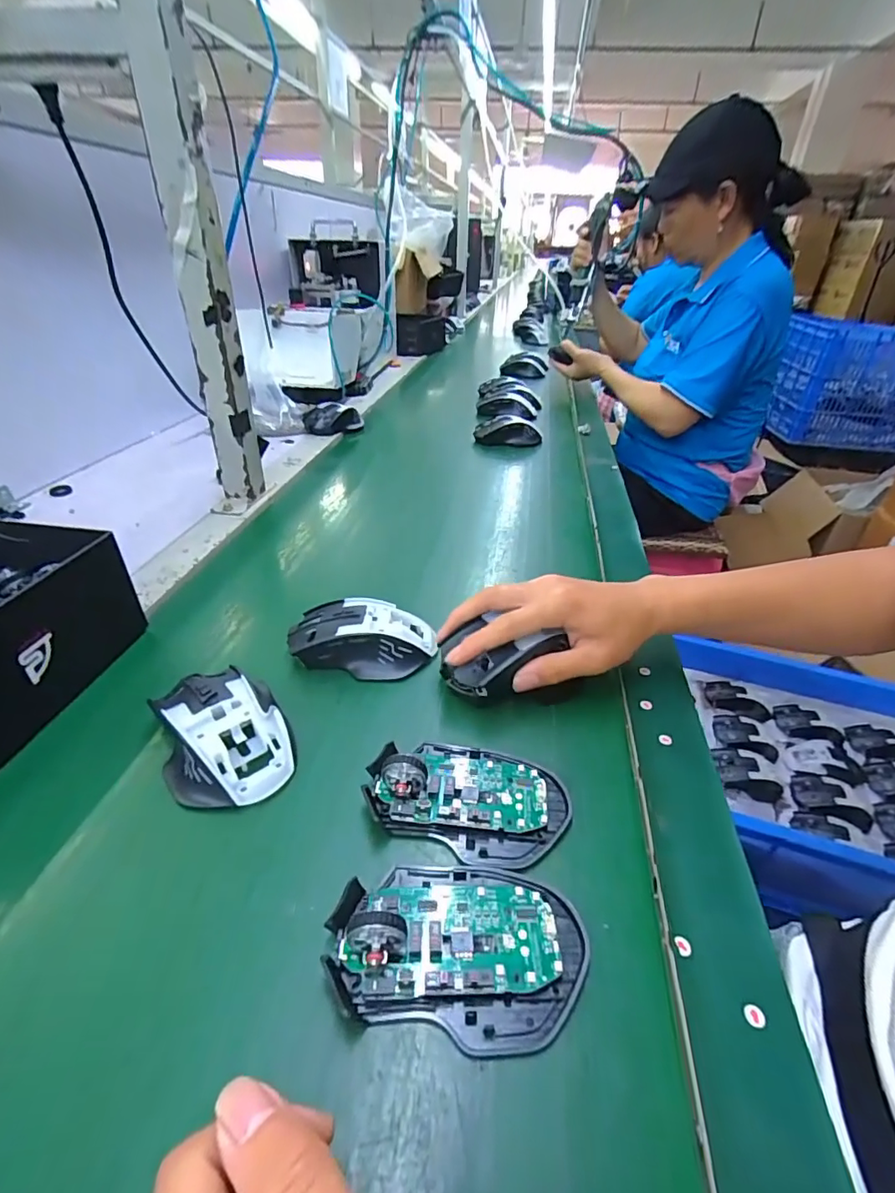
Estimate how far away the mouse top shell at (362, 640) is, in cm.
41.3
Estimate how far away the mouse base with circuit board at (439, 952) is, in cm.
24.0
